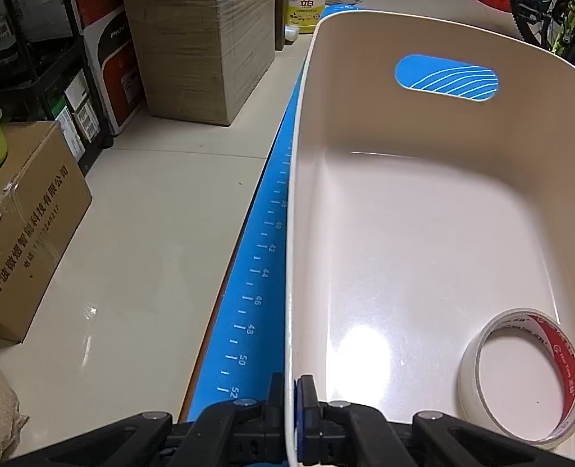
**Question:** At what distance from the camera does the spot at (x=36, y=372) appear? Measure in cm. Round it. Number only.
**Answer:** 67

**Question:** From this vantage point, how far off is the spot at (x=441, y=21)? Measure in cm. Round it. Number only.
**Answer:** 25

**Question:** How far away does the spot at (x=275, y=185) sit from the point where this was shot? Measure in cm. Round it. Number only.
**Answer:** 31

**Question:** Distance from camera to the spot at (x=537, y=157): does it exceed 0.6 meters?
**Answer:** No.

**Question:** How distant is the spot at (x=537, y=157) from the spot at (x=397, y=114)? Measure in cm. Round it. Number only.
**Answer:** 12

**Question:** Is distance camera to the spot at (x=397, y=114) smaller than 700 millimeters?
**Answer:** Yes.

